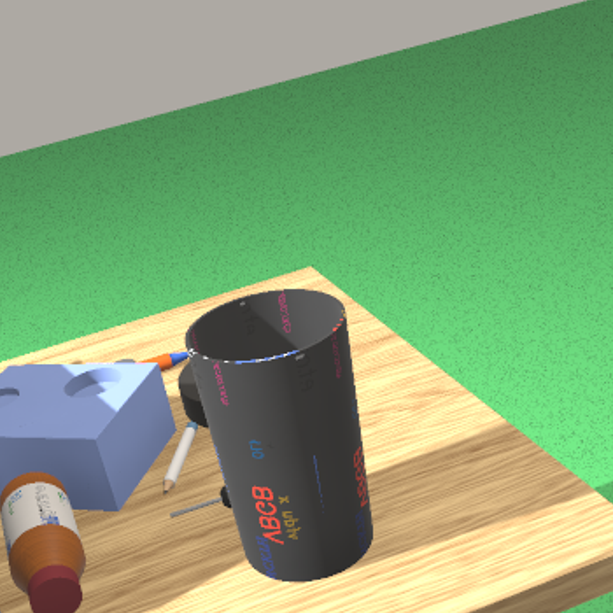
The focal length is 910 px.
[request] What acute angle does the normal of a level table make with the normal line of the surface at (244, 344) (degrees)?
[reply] 89°
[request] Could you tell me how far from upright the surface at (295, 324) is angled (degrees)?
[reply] 1°
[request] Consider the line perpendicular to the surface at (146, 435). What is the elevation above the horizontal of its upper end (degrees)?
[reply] 0°
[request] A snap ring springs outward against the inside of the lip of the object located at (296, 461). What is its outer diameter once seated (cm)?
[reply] 8.5cm
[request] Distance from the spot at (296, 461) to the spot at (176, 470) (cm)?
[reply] 18.0cm
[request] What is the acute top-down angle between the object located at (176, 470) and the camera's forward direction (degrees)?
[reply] 11°
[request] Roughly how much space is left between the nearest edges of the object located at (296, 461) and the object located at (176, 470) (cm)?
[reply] 7.6cm
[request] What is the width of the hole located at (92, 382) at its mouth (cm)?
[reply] 4.4cm
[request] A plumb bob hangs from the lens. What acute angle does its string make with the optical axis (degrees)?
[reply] 66°
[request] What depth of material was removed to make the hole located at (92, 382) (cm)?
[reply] 1.2cm
